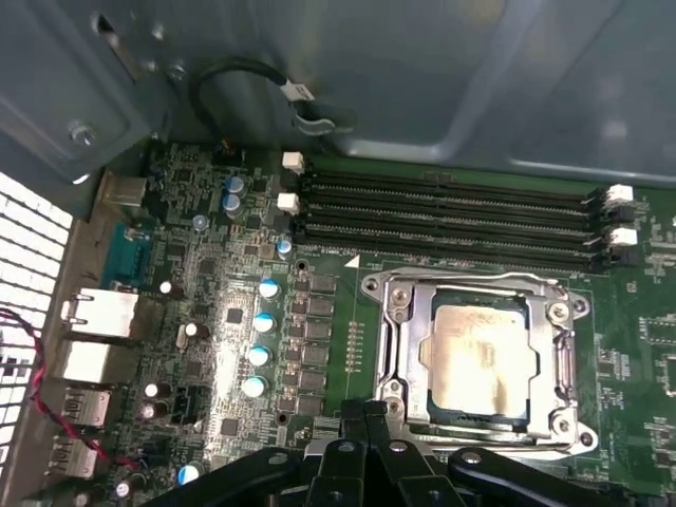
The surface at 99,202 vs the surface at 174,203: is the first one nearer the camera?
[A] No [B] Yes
[B] Yes
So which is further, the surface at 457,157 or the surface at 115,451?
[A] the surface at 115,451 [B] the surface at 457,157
[B] the surface at 457,157
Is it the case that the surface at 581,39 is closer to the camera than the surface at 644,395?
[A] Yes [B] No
[A] Yes
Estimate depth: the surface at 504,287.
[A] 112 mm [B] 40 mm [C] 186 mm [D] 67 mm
[C] 186 mm
